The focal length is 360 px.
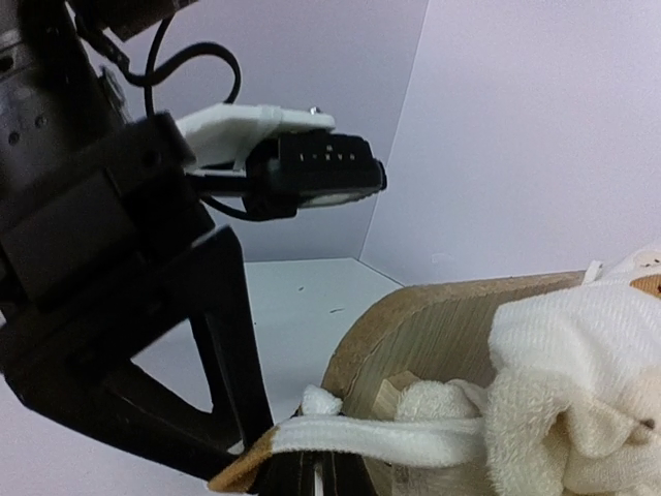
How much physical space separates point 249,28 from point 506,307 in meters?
0.457

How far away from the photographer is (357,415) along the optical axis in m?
0.107

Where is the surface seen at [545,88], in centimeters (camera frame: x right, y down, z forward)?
(34.6, -24.9, 43.8)

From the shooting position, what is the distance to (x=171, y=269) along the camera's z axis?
70 millimetres

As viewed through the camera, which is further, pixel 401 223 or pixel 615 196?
pixel 401 223

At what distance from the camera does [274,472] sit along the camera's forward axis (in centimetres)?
6.5

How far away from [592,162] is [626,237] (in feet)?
0.383

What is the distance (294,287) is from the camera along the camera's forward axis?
1.562 ft

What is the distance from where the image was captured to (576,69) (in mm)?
397

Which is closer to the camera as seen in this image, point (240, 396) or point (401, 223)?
point (240, 396)

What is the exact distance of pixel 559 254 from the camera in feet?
1.451

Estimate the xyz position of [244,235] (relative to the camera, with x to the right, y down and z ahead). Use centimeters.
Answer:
(-11.7, -2.0, 52.0)

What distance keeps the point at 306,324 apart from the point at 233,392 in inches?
11.84

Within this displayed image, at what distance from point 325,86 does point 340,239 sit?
0.916 ft

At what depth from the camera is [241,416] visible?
3.41 inches

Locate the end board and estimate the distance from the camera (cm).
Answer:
(444,330), 12.0 cm

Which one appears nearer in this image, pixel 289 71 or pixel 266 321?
pixel 266 321

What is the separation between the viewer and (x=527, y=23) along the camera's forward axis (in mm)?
441
